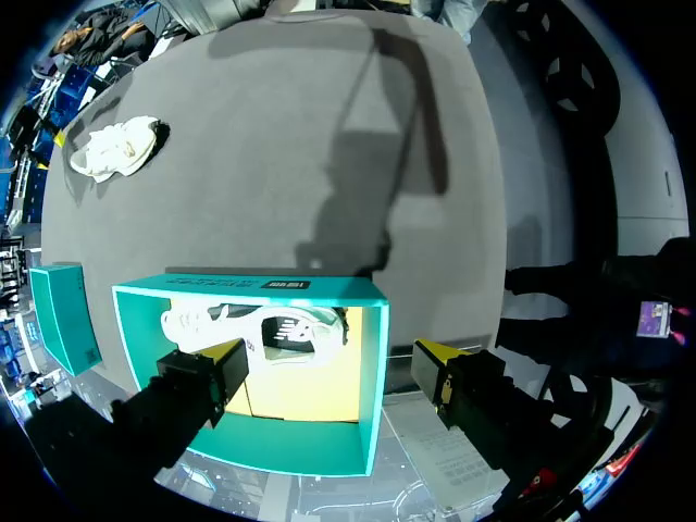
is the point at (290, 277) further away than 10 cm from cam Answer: yes
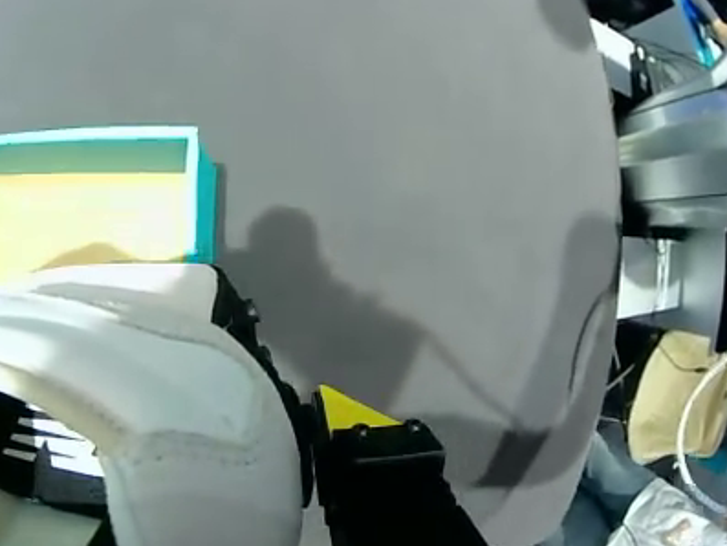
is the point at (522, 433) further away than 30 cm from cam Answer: yes
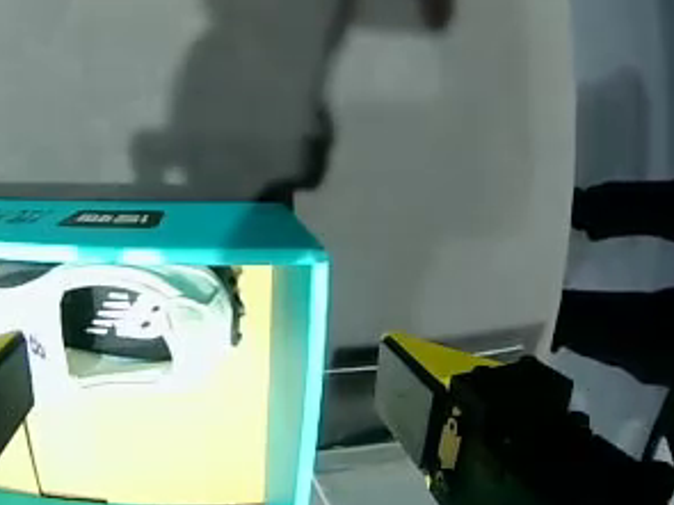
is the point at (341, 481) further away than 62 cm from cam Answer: no
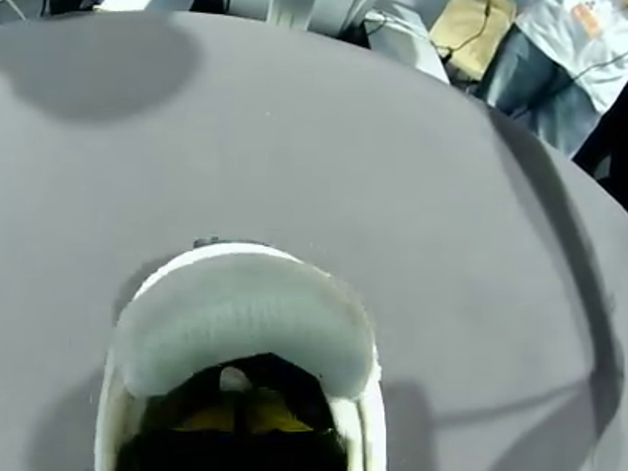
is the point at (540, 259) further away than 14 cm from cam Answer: yes
